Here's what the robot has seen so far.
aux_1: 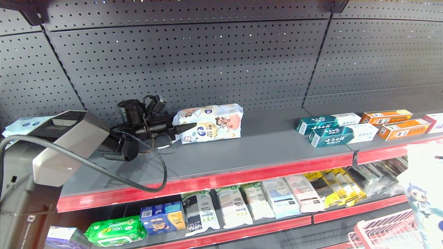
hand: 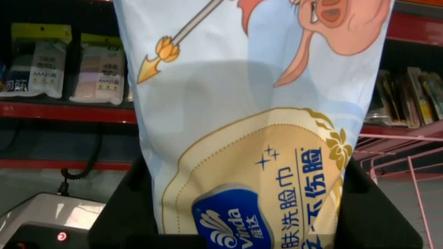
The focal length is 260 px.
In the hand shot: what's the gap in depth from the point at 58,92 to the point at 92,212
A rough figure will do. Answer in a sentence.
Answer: Seen from the camera, the point at 92,212 lies further off than the point at 58,92 by about 20 centimetres.
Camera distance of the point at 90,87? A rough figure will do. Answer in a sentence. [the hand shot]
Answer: By my estimate, the point at 90,87 is 67 centimetres from the camera.
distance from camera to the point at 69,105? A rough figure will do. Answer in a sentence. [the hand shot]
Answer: The z-distance from the camera to the point at 69,105 is 65 centimetres.
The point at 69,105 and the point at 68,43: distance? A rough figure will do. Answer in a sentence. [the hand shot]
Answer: The distance from the point at 69,105 to the point at 68,43 is 19 centimetres.
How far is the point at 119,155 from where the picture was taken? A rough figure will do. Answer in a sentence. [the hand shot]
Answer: Looking through the camera, the point at 119,155 is about 103 centimetres away.
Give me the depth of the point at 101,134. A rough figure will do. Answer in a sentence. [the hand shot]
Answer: The estimated depth of the point at 101,134 from the camera is 104 centimetres.
